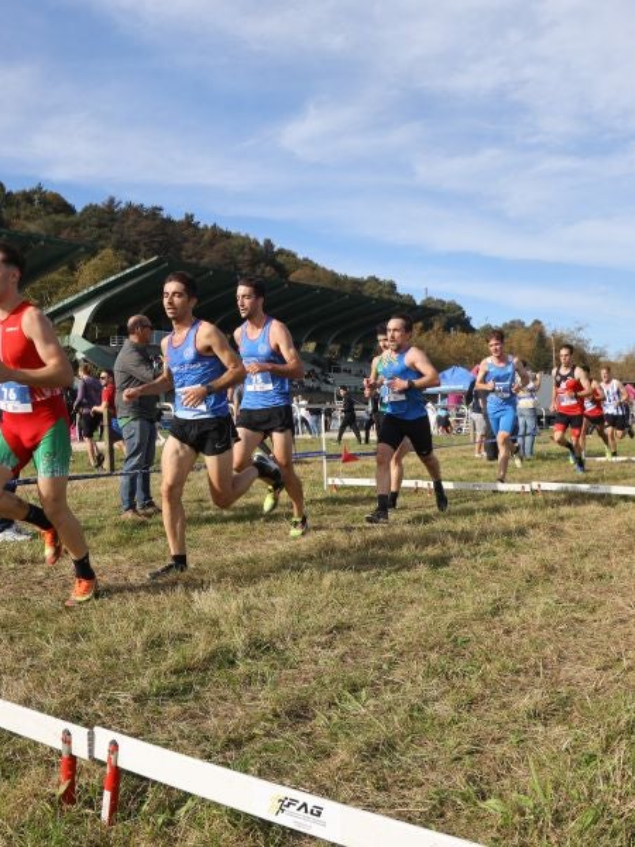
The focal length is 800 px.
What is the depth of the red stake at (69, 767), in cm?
223.6
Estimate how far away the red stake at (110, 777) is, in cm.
215.2
